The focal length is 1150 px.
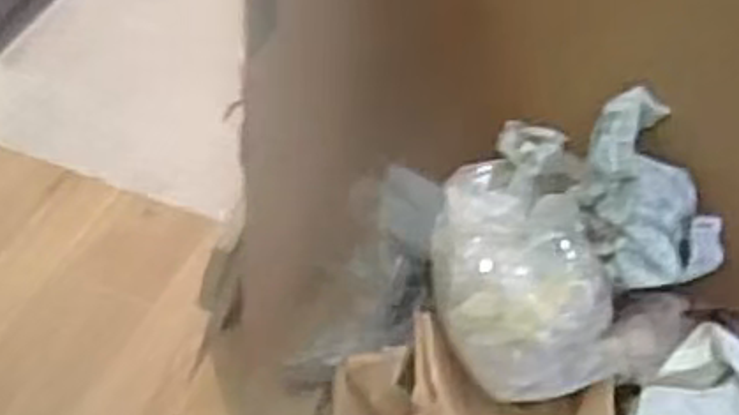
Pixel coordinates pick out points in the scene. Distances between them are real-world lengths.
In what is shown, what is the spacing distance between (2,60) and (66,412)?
76.1 cm

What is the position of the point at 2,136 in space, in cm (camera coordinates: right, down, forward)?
(-67.8, -13.0, 209.6)

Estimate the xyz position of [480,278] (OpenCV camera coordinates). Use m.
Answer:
(0.107, 0.068, 1.122)

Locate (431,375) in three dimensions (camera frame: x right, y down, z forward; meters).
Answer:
(0.061, 0.167, 1.159)

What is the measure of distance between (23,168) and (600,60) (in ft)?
3.835

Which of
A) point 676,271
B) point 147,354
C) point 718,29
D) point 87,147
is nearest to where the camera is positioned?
point 676,271

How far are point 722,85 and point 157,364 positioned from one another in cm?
92.7

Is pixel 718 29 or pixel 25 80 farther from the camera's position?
pixel 25 80

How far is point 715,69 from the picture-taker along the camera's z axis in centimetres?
125.3

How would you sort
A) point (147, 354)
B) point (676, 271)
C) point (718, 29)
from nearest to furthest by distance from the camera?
point (676, 271) < point (718, 29) < point (147, 354)

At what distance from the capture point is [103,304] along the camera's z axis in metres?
1.850

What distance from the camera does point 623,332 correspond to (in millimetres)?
1173

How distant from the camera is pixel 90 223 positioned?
198.1cm

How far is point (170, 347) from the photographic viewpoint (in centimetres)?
175.4

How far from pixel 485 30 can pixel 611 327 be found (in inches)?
14.31

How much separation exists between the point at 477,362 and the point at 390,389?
0.316ft

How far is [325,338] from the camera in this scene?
1344mm

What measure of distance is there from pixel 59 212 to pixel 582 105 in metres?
1.039

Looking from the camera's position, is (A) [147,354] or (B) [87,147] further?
(B) [87,147]

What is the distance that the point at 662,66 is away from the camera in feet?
4.176

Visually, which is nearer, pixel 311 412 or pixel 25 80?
pixel 311 412

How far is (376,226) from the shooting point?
4.656 feet

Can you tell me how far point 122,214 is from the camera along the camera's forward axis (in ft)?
6.508
